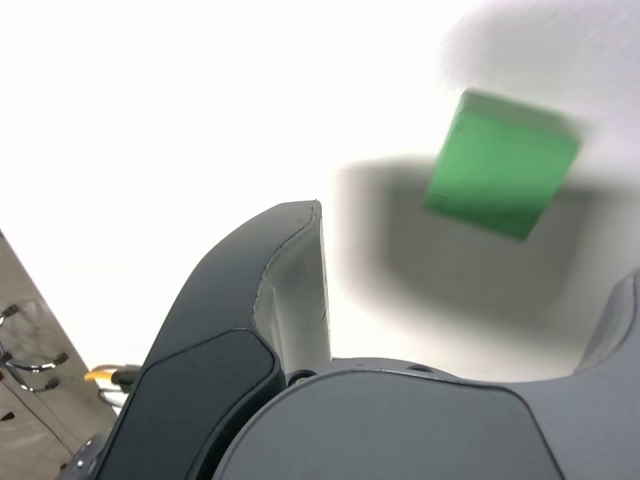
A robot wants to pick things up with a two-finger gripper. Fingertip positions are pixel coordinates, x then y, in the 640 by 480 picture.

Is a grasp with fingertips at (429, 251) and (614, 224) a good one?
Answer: No

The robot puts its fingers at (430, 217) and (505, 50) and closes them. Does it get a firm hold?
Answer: Yes

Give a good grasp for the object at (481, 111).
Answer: [[417, 131], [571, 176]]

